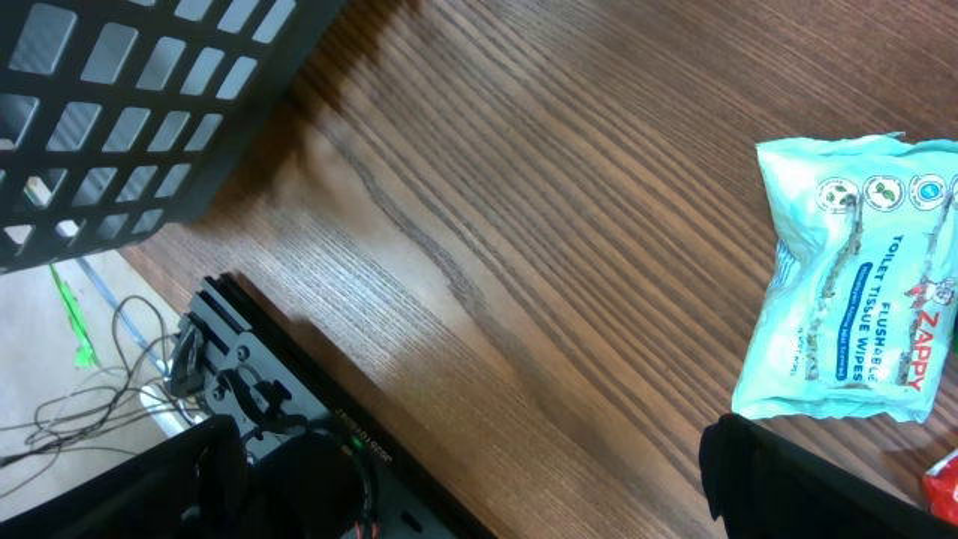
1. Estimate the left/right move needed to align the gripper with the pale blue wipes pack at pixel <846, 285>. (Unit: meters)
About 0.144 meters right.
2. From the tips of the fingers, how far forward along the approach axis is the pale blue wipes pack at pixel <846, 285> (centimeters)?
9.6 centimeters forward.
